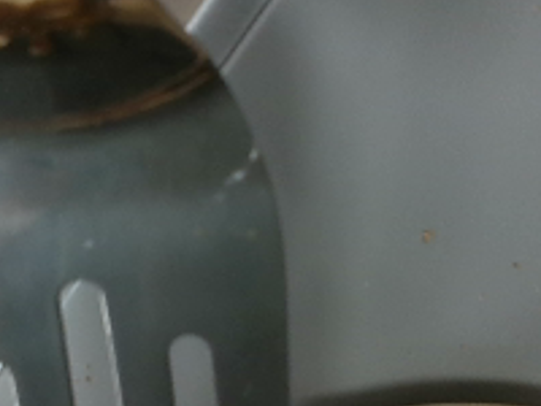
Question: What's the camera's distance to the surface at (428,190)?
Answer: 0.158 meters

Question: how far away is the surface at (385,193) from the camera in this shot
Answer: 0.156 meters

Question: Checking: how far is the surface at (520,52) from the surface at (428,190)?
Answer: 0.029 meters

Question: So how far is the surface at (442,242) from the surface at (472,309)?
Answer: 0.016 meters

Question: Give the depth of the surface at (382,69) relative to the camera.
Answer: 0.150 meters

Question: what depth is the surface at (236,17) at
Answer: 0.143 meters

